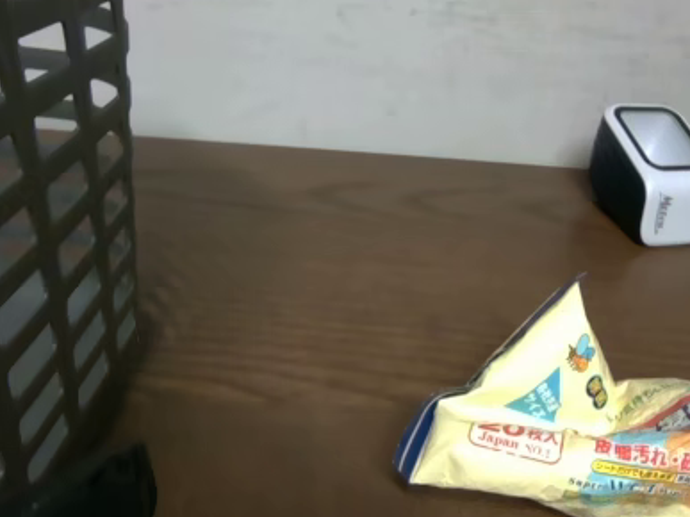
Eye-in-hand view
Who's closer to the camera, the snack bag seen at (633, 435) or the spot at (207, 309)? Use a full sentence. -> Of the snack bag seen at (633, 435) and the spot at (207, 309), nearest the camera position is the snack bag seen at (633, 435).
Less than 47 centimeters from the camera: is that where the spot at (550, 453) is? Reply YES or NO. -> YES
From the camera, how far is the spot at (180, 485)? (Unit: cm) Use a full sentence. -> Measured from the camera, the spot at (180, 485) is 27.6 centimeters away.
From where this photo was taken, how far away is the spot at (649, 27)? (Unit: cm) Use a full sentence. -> Seen from the camera, the spot at (649, 27) lies at a depth of 52.5 centimeters.
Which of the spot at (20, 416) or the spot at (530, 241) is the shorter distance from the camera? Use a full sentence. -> Weighing the spot at (20, 416) against the spot at (530, 241) for camera distance, the nearer is the spot at (20, 416).
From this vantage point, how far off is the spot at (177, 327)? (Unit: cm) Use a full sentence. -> Along the camera's viewing axis, the spot at (177, 327) is 36.9 centimeters out.
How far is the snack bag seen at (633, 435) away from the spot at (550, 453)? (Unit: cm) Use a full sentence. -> The Euclidean distance from the snack bag seen at (633, 435) to the spot at (550, 453) measures 3.9 centimeters.
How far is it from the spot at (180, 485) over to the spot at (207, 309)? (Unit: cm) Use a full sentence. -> The distance from the spot at (180, 485) to the spot at (207, 309) is 13.1 centimeters.
